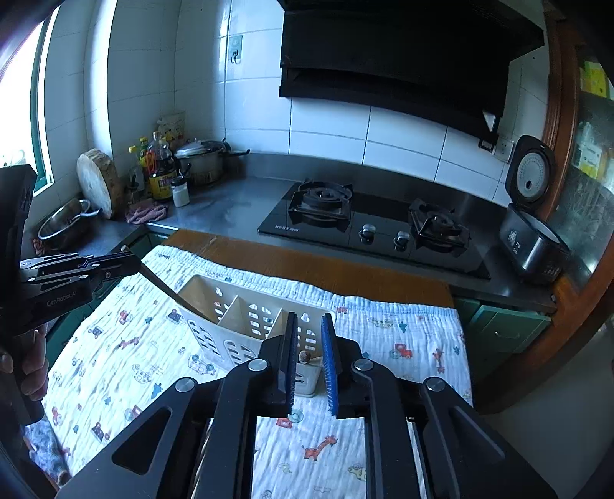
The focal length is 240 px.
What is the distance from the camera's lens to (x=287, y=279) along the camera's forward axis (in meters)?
0.51

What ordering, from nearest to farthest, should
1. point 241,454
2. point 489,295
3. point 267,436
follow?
point 241,454 → point 267,436 → point 489,295

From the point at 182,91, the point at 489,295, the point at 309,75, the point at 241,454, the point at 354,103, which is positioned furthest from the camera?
the point at 182,91

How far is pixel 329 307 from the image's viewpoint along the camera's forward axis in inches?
17.79

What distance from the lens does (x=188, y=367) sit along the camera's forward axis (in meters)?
0.33

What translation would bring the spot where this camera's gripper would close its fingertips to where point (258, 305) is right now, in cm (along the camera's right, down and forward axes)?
(-6.1, 2.0, 16.7)

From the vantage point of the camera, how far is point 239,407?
0.179ft

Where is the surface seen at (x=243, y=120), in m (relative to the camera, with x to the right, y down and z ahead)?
(-0.287, -0.646, 0.918)

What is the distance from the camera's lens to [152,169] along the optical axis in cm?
74.9

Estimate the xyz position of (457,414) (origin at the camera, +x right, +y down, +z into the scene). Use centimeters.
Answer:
(4.4, 4.4, 4.7)

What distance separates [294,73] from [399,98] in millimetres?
409

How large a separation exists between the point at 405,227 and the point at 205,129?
3.362ft

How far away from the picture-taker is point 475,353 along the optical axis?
65.1 cm

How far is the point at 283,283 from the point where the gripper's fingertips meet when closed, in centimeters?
36.8

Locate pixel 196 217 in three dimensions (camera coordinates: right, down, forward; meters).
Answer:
(-0.368, -0.149, 0.731)

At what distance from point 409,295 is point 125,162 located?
45.58 inches

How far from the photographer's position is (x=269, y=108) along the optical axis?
2.829 feet

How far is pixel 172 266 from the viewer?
51.4 cm

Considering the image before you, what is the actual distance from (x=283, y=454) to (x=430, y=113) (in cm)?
104.4

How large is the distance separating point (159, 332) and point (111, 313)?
0.509ft

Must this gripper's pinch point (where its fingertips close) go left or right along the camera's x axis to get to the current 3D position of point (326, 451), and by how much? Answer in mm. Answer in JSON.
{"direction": "right", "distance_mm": 26}

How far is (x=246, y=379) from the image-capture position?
6.7 centimetres

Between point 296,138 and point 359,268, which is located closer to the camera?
point 359,268

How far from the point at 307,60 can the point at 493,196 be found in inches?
38.95

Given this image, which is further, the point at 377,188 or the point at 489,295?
the point at 377,188

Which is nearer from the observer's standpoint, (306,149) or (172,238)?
(172,238)

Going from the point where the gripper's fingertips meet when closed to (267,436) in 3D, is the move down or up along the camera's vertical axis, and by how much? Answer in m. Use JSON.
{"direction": "down", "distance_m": 0.201}
